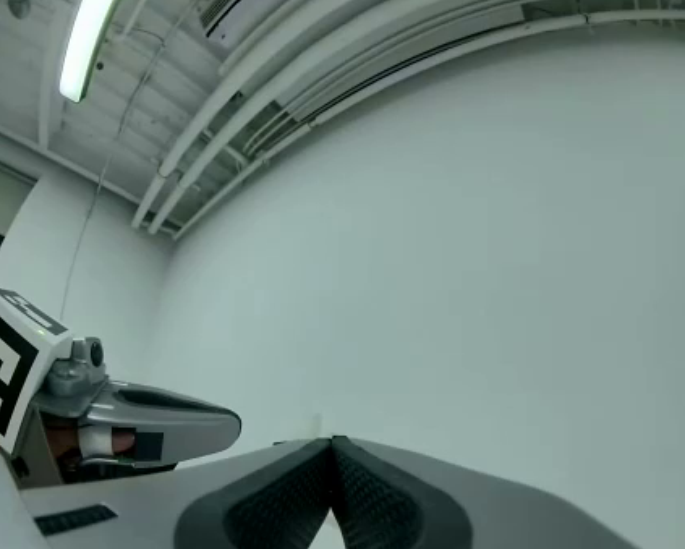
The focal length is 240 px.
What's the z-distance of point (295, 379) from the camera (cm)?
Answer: 64.6 centimetres
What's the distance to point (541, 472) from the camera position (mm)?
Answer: 260 millimetres
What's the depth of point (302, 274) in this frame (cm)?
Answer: 82.9 centimetres
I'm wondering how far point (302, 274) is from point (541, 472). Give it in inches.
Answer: 31.7 inches
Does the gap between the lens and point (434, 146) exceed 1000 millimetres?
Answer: no
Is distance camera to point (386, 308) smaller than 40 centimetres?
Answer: no
